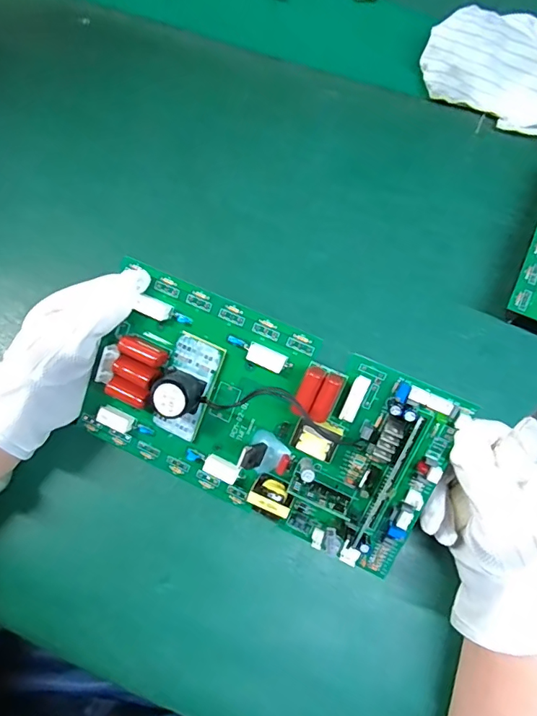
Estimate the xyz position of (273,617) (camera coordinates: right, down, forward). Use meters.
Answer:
(0.004, 0.184, 0.325)

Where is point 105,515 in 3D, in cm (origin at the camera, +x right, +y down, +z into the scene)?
(-12.0, 11.7, 33.7)

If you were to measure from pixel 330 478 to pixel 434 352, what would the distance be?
0.14 m

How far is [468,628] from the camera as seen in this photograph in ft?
0.93

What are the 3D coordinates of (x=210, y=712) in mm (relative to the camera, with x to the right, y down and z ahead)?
(-39, 239, 307)

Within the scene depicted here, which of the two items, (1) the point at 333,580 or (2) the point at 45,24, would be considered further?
(2) the point at 45,24

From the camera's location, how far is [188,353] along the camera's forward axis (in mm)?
292

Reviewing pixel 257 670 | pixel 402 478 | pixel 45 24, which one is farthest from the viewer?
pixel 45 24

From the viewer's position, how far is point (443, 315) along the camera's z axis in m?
0.37

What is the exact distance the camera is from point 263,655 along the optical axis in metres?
0.32

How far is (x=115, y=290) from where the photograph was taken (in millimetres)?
283

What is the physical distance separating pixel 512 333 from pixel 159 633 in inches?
13.54

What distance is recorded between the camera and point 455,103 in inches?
16.24

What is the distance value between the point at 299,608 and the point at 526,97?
0.45 m

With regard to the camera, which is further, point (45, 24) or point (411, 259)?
point (45, 24)

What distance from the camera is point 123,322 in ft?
0.99

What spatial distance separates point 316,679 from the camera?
317mm

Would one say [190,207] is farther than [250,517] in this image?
Yes

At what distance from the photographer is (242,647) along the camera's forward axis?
0.32 metres

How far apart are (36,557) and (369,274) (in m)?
0.33

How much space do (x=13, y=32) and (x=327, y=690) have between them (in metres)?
0.60

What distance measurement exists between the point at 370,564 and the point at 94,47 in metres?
0.48

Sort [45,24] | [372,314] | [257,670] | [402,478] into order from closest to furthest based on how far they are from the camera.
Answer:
[402,478]
[257,670]
[372,314]
[45,24]
